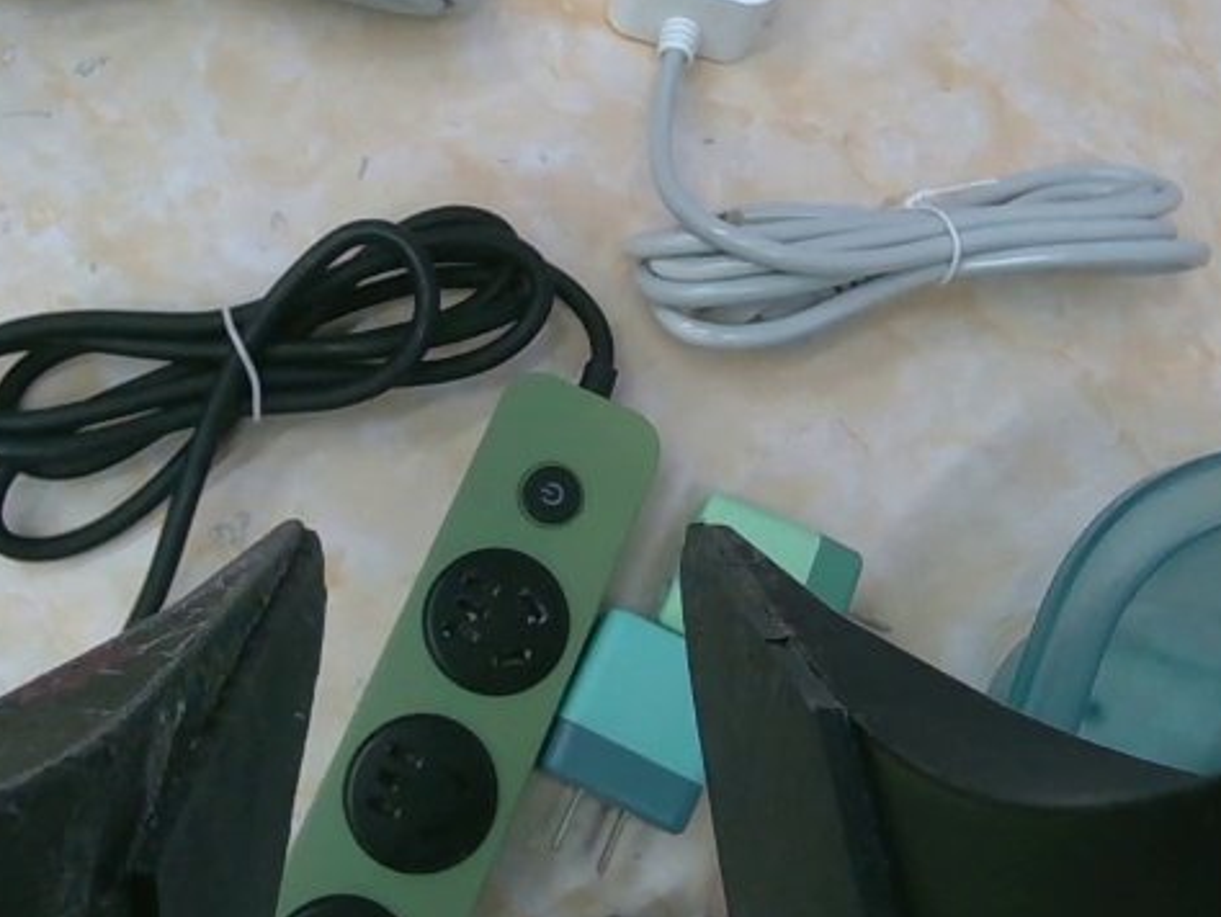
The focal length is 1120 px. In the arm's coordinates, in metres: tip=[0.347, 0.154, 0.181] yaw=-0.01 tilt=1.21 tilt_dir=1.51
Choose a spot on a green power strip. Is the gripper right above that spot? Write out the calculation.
Green power strip: pixel (390, 856)
Spot straight below the gripper: (449, 656)
Error right in the picture ≈ -0.013 m
Error up in the picture ≈ -0.046 m
Picture right, in the arm's axes = (cos(yaw), sin(yaw)) = (cos(-0.01), sin(-0.01)) = (1.000, -0.010)
Picture up, in the arm's axes = (-sin(yaw), cos(yaw)) = (0.010, 1.000)
Move = error right · picture right + error up · picture up = -0.013 · (1.000, -0.010) + (-0.046) · (0.010, 1.000) = (-0.013, -0.046) m
New position = tip + move = (0.347, 0.154) + (-0.013, -0.046) = (0.334, 0.108) m
Length of the move = √((-0.013)² + (-0.046)²) = 0.048 m
Lined up (within 0.02 m)? 0.048 ≥ 0.02, so no
